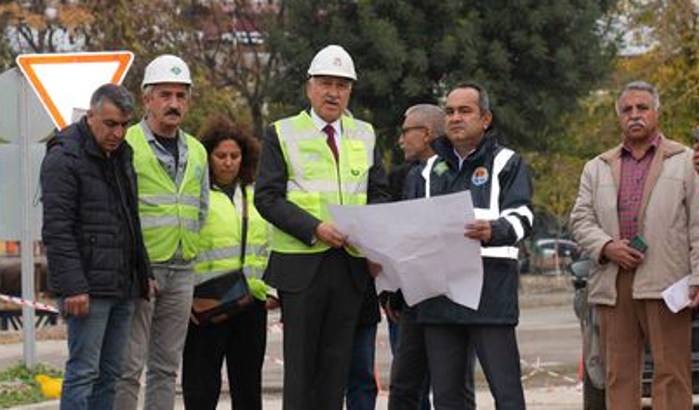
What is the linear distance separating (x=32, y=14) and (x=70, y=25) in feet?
2.54

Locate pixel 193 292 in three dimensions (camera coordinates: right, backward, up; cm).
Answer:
(-86, -1116, -48)

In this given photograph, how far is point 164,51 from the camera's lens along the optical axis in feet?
139

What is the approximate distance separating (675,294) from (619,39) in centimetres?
3441

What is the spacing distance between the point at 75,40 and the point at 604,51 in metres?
11.0

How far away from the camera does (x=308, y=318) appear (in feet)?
32.6

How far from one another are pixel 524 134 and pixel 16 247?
24.0 meters

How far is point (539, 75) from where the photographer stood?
137 feet

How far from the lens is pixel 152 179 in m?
10.6

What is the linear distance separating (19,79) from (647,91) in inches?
257

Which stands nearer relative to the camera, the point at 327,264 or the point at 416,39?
the point at 327,264

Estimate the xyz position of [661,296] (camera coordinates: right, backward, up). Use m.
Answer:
(1.56, -10.15, -0.45)

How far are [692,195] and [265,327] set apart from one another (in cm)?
266

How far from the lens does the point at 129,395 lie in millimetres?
10788

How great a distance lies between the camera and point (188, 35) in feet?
142

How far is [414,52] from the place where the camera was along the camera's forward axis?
3982cm

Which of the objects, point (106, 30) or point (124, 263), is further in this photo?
point (106, 30)

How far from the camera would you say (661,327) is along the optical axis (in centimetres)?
1025

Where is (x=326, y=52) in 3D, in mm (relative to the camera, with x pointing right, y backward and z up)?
(-118, -10200, 763)

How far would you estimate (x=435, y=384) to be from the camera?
10.1 m

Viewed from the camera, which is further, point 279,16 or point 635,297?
point 279,16
